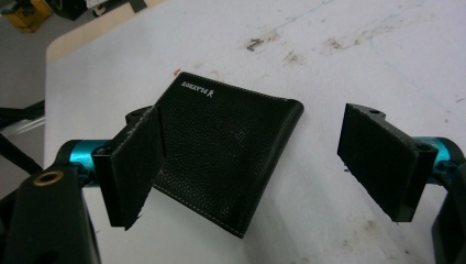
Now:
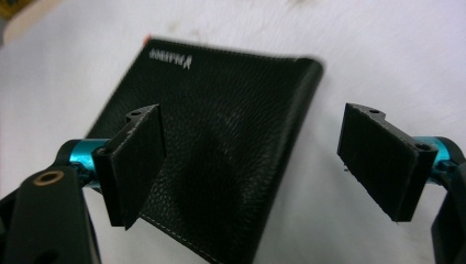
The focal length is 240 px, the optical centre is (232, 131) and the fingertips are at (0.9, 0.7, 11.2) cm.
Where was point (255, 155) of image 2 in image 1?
[254, 159]
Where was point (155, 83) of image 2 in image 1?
[185, 105]
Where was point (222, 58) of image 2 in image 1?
[235, 93]
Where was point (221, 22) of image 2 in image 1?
[235, 67]
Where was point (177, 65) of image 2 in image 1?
[202, 94]
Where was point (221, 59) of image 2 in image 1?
[235, 94]
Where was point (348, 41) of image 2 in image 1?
[322, 91]
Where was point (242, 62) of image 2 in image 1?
[249, 97]
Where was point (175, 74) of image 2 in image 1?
[201, 100]
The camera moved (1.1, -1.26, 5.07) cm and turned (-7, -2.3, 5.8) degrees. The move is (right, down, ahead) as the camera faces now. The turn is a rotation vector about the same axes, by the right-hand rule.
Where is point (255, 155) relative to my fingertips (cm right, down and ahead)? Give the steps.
In image 1: (254, 159)
Lens distortion: small
With the camera's turn undone = (254, 159) rotated by (7, 2.3, -5.8) degrees = (265, 127)
Shift in y = 127 - 155 = -28 px
Pixels from centre = 127 - 131 = -4 px
Depth = (focal length * move down - pixels from centre * move ahead) / shift = (240 * (-1.26) - (-4) * 5.07) / (-28) = (-302.4 - (-20.28)) / (-28) = -282.12 / (-28) = 10.1 cm
Right of the camera = (x - centre x) * depth / focal length = (255 - 232) * 10.1 / 240 = 1.0 cm
Down from the camera = (y - centre y) * depth / focal length = (155 - 131) * 10.1 / 240 = 1.0 cm
From the fingertips = (right, down, depth) - fingertips = (1.0, 1.0, 10.1) - (0.9, 0.7, 11.2) = (0.1, 0.3, -1.1) cm
If I closed now, would that point be between the fingertips? yes
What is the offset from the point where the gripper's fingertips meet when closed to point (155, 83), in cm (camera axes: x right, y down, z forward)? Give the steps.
In image 1: (185, 105)
Lens distortion: small
With the camera's turn undone = (185, 105) rotated by (7, 2.3, -5.8) degrees = (190, 80)
Shift in x = 190 - 155 = 35 px
Pixels from centre = 190 - 232 = -42 px
Depth = (focal length * move right - pixels from centre * move ahead) / shift = (240 * 1.1 - (-42) * 5.07) / 35 = (264 - (-212.94)) / 35 = 476.94 / 35 = 13.6 cm
Right of the camera = (x - centre x) * depth / focal length = (155 - 232) * 13.6 / 240 = -4.4 cm
Down from the camera = (y - centre y) * depth / focal length = (83 - 131) * 13.6 / 240 = -2.7 cm
From the fingertips = (right, down, depth) - fingertips = (-4.4, -2.7, 13.6) - (0.9, 0.7, 11.2) = (-5.3, -3.4, 2.4) cm
If I closed now, would that point be between the fingertips? no
